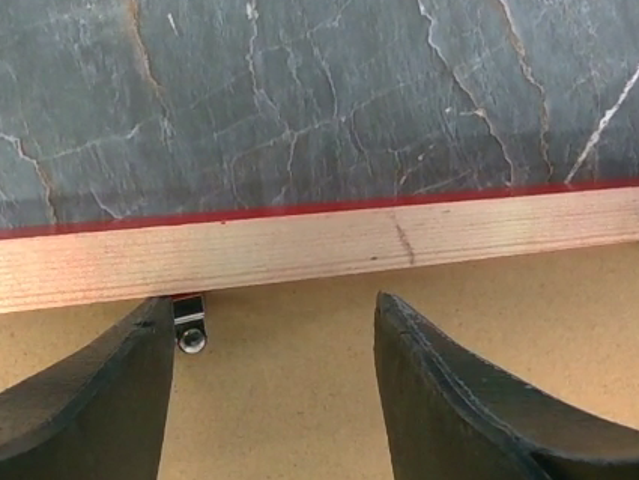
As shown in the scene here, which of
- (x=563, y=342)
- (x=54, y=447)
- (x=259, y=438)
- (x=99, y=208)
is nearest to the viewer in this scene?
(x=54, y=447)

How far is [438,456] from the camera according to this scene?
0.092 meters

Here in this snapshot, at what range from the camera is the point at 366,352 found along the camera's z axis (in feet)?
0.595

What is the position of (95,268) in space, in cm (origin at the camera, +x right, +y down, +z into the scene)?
(-4.8, 0.6, 13.6)

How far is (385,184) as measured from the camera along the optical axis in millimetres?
178

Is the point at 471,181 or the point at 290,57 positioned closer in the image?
the point at 290,57

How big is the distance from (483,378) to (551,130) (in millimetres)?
119

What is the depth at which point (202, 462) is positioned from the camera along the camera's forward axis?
0.171m

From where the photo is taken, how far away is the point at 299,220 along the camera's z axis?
0.150 metres

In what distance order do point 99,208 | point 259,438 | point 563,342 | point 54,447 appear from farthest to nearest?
point 563,342
point 259,438
point 99,208
point 54,447

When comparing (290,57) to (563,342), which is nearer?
(290,57)

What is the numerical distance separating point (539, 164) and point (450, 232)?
48mm

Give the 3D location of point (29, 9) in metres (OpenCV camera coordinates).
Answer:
(-0.066, -0.052, 0.143)

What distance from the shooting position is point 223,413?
171mm

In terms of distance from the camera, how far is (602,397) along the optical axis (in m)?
0.202

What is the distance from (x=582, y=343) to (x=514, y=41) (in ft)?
0.297

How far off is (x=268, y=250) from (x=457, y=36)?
0.082 meters

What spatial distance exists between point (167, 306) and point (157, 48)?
0.063m

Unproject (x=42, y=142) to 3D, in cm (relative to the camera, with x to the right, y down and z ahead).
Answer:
(-6.5, -2.3, 14.8)

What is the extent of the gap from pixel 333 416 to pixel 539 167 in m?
0.093

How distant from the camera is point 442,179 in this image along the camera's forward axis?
0.602 ft

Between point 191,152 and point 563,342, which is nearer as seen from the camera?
point 191,152

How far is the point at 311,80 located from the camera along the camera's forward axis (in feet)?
0.548
